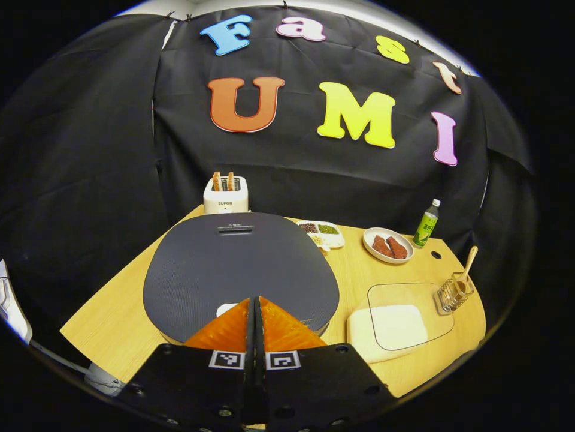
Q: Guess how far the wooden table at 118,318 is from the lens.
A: 203 millimeters.
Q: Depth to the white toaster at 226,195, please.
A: 499 millimeters.
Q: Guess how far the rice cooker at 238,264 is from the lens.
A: 184 millimeters.
